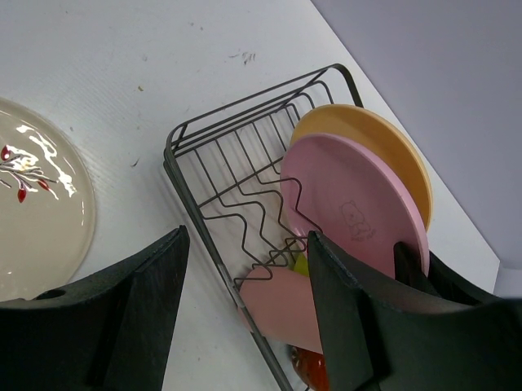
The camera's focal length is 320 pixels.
If the cream plate seen at (47, 209) gets towed away from the middle of the image, which side goes last, left or right?

right

If the camera swivels sideways, in which direction, right or left, does the cream plate seen at (47, 209) get centred before it is lost?

left

